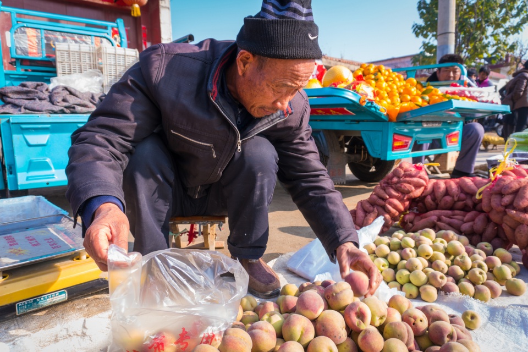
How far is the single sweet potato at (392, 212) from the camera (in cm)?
252.9
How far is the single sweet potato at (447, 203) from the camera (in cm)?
251.2
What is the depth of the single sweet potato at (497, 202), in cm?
212.7
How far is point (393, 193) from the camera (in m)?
2.551
